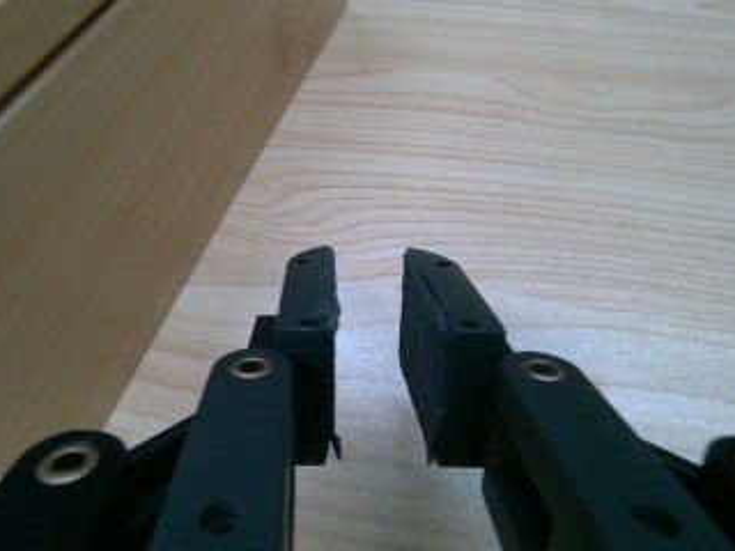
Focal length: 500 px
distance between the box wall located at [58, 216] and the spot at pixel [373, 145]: 11.0 cm.
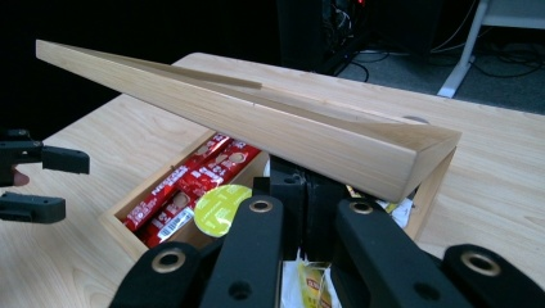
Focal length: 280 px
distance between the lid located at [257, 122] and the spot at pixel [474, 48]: 217.1 cm.
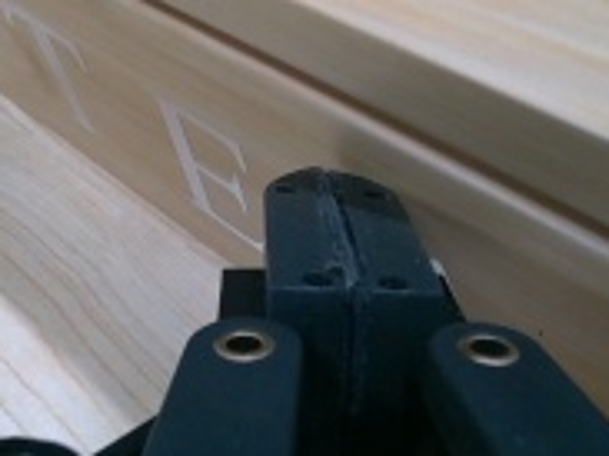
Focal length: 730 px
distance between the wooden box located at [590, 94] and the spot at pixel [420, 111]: 1.9 cm.
